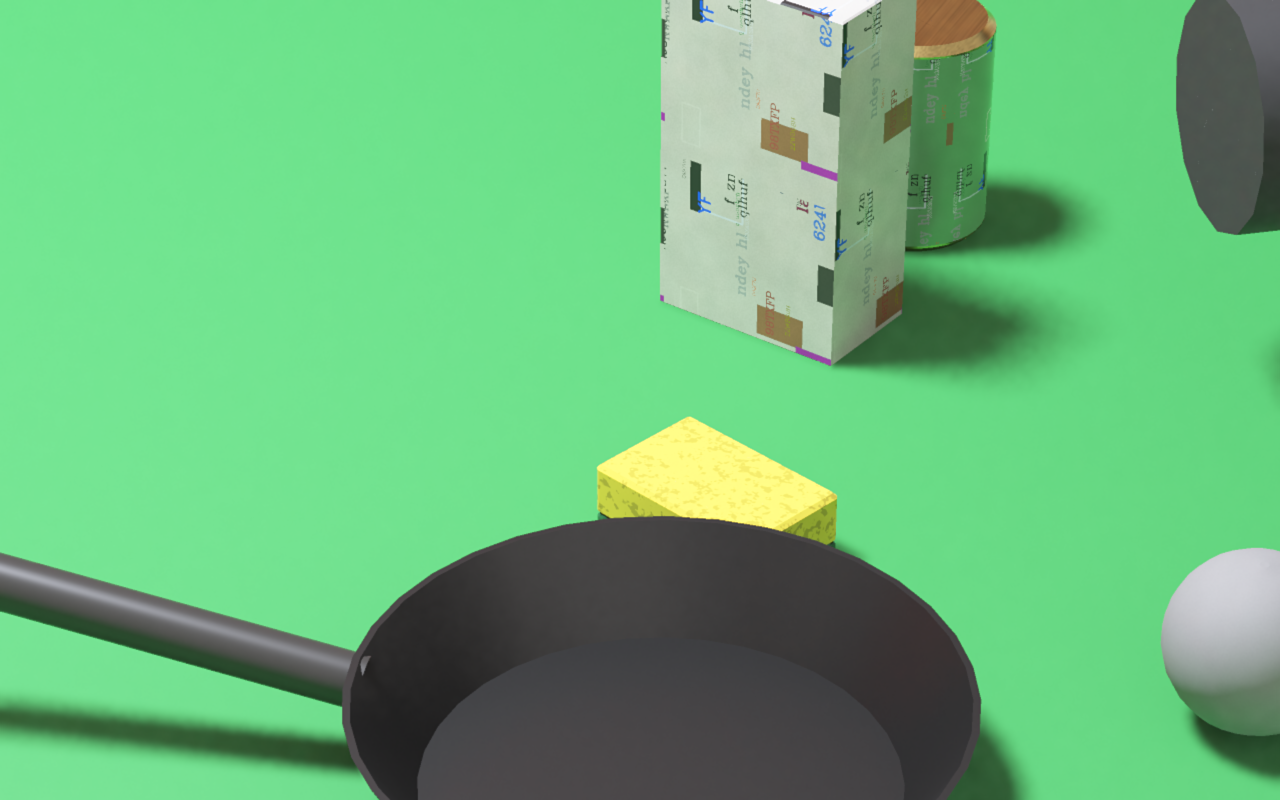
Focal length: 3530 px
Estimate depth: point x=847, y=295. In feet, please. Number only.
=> 5.3
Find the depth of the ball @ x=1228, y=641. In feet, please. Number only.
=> 4.4
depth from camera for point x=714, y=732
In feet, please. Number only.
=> 4.5
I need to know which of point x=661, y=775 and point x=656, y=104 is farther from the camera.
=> point x=656, y=104
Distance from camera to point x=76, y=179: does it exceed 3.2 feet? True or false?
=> true
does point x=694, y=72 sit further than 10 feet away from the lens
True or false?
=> false
